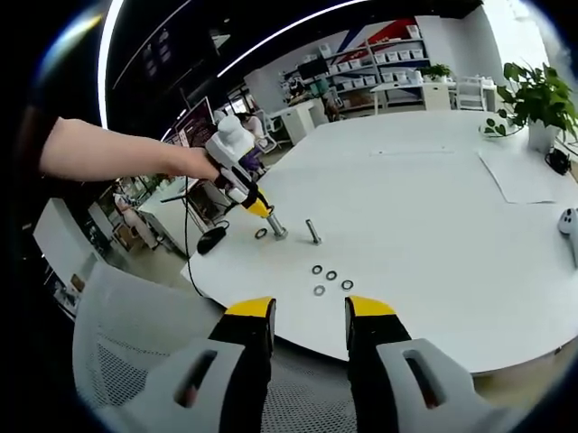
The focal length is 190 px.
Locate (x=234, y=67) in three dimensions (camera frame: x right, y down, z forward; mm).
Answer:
(-1881, -4175, 3980)

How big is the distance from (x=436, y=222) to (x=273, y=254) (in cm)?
33.9

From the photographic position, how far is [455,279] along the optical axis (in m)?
0.195

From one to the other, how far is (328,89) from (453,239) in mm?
4963

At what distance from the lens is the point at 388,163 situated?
0.503 meters

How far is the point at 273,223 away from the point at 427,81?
4.184 metres

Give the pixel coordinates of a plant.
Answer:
(539,95)

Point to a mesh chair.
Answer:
(136, 362)

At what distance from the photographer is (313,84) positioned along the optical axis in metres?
4.073

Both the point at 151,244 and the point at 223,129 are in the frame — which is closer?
the point at 223,129

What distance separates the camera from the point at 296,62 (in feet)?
12.812

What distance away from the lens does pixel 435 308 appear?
0.182 metres

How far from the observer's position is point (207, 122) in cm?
68.1

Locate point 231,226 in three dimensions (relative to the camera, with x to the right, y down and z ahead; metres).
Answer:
(-0.213, 0.045, 0.561)

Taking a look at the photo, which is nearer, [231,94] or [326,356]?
[326,356]

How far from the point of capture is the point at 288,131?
13.015ft

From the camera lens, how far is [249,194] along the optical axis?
34.3cm

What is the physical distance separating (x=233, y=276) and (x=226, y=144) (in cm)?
27.6

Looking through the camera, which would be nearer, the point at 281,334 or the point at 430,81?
the point at 281,334

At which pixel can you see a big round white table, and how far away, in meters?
(433, 207), 0.314 meters
